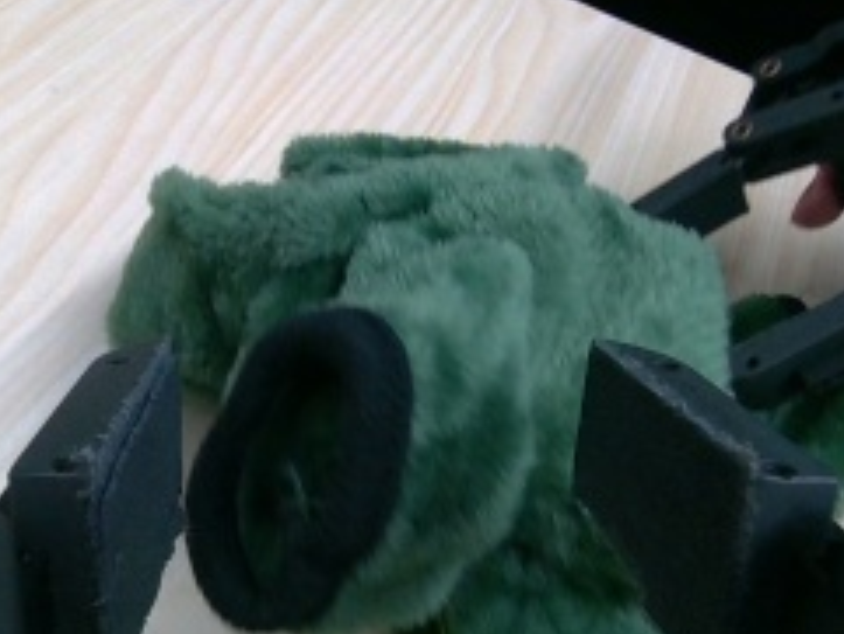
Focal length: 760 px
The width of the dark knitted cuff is 1.1 inches.
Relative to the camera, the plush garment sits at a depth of 5.2 inches.
